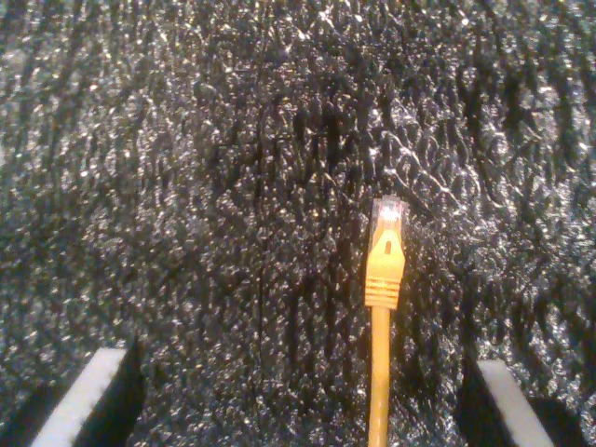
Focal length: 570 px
Pixel 553,85 has a depth from the camera of 0.198 m.
From pixel 378,341 to pixel 81,32 it is 0.145 m.
In this image, the depth of pixel 415,178 is roughly 0.198 m.
A string stretched from pixel 553,85 to pixel 301,56 would measure 0.088 m.
As the crow flies, pixel 70,16 to pixel 415,178 is 0.130 m.
The image puts pixel 378,310 at a depth of 0.190 m.
